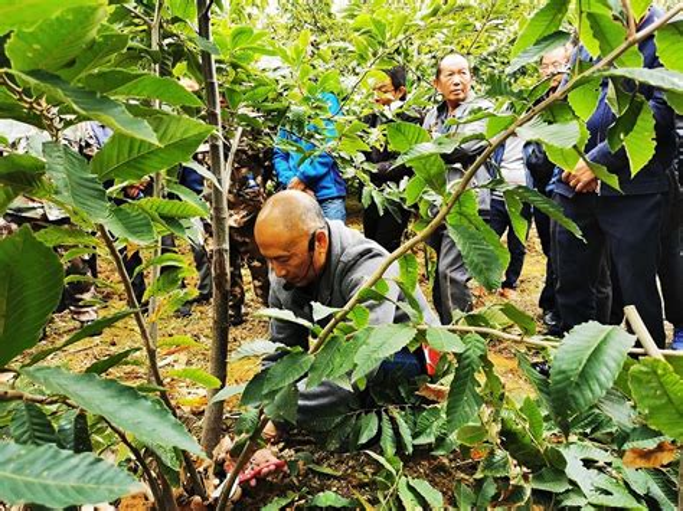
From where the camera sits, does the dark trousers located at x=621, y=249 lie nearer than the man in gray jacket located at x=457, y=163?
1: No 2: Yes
2: Yes
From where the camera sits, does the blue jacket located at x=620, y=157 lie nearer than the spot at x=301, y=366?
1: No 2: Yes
1: No
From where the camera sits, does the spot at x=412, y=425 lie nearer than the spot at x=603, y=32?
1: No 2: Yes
1: No
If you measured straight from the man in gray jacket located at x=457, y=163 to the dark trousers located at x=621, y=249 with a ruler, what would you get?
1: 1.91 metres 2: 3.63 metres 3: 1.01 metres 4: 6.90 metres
3: 1.01 metres
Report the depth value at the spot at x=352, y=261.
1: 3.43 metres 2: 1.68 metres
1: 3.43 metres
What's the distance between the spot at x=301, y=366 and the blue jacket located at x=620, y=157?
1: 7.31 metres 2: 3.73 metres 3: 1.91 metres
3: 1.91 metres
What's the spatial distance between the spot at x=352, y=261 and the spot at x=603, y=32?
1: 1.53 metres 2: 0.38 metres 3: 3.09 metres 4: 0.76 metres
1: 1.53 metres
